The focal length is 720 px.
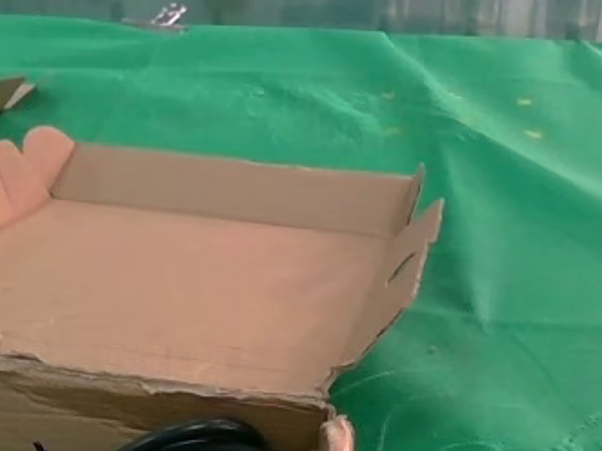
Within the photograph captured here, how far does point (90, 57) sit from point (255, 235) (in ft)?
1.131

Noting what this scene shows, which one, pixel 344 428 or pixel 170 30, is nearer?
pixel 344 428

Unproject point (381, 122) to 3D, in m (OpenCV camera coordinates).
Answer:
(0.061, -0.078, 0.539)

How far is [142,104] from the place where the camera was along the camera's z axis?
578mm

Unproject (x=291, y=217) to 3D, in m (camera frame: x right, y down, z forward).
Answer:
(-0.005, -0.005, 0.427)

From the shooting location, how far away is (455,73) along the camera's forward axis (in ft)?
2.007

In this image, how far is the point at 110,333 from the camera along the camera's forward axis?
0.317 meters

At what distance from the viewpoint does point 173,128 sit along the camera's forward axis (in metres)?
0.545

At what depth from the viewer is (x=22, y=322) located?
32.6 cm

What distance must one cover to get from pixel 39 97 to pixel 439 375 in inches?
16.65

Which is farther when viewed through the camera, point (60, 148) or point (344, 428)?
point (60, 148)

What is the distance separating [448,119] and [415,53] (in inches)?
5.40

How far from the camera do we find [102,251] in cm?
39.6

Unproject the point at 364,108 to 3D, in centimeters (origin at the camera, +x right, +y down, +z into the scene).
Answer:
(5.1, -9.3, 55.8)

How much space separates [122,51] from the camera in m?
0.672

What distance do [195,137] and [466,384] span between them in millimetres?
295

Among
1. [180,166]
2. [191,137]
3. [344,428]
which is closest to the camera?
[344,428]

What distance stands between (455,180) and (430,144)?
0.051 meters

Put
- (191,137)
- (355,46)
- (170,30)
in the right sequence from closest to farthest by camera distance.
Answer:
(191,137) → (355,46) → (170,30)

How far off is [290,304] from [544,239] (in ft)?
0.539

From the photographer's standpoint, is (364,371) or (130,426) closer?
(130,426)

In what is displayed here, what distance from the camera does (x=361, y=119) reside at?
54.4 centimetres

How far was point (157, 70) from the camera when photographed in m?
0.636
